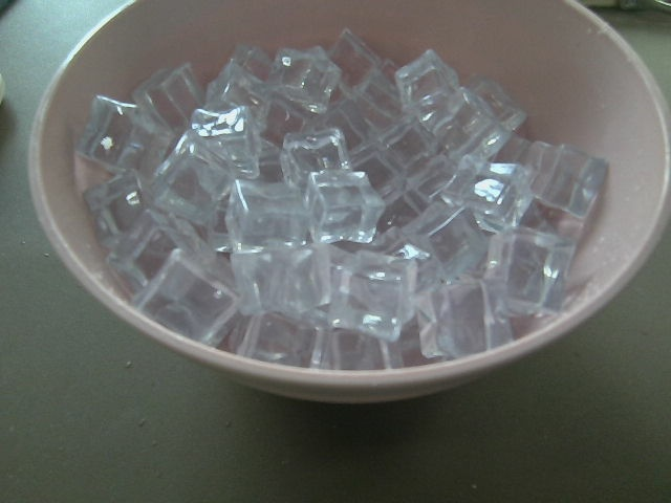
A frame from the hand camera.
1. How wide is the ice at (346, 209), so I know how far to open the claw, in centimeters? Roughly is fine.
About 3 cm
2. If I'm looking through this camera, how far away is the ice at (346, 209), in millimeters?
About 180 mm
